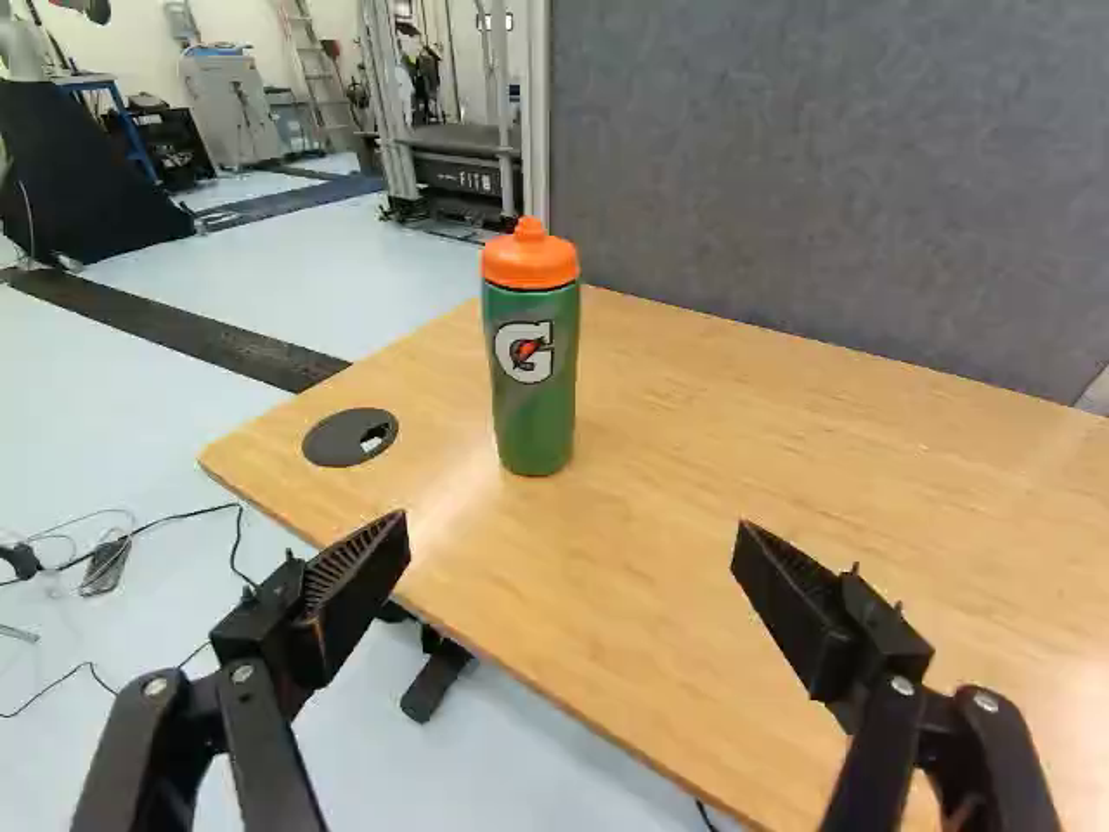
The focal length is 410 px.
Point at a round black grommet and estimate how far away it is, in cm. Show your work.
Location: (350, 437)
Opposite edges: (304, 437), (395, 437)
Apparent size = 395 - 304 = 91 px
Actual size: about 9.4 cm
Depth = focal length * actual size / apparent size = 410 * 9.4 / 91 = 42.4 cm
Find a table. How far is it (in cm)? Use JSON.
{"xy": [747, 416], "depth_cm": 48.0}
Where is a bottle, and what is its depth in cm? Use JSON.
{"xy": [532, 373], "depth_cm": 31.8}
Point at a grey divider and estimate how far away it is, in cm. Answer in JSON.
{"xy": [832, 172], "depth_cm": 52.5}
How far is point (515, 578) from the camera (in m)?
0.32
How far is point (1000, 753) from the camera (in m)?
0.09
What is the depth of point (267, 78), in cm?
496.4
